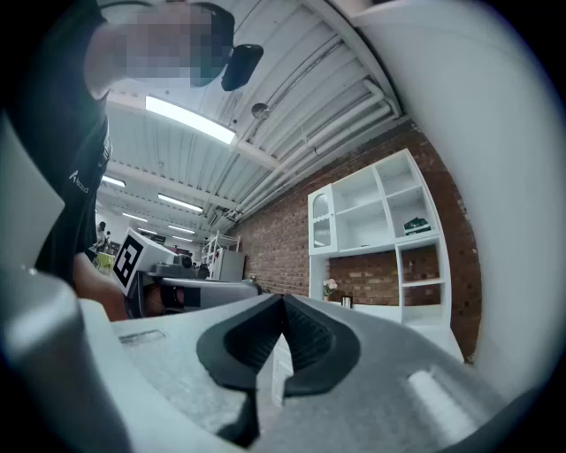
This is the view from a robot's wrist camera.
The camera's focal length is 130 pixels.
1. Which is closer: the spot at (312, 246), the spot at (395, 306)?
the spot at (395, 306)
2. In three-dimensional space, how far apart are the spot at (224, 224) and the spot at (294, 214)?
3.31 meters
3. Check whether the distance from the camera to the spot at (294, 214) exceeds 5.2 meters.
no
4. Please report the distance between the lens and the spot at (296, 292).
1.67 meters
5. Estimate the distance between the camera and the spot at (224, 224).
4.54 meters
